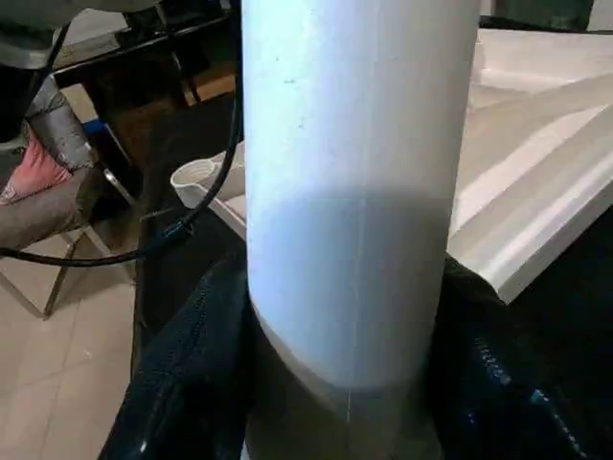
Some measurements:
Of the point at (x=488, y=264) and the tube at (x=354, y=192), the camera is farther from the point at (x=488, y=264).
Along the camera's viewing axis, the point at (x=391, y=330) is 7.2 centimetres out.
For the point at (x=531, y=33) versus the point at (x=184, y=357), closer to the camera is the point at (x=184, y=357).
